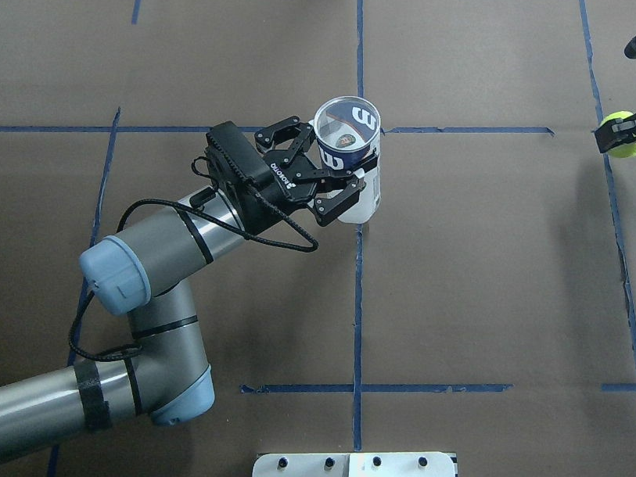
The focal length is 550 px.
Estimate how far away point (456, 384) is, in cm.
76.0
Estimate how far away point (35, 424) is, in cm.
54.6
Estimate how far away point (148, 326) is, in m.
0.62
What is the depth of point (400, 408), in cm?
74.4
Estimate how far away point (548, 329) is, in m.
0.79
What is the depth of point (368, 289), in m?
0.80
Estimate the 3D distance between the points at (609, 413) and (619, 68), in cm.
55.9
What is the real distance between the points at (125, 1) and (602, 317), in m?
0.96
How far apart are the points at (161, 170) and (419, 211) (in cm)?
41.2
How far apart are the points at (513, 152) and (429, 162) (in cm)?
13.9
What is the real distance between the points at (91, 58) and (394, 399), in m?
0.75
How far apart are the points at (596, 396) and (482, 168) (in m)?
0.37
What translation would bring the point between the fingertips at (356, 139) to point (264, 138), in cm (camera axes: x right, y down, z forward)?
-10.8, 0.2, -2.6
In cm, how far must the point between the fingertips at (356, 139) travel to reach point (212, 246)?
21.8
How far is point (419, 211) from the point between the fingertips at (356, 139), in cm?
22.0
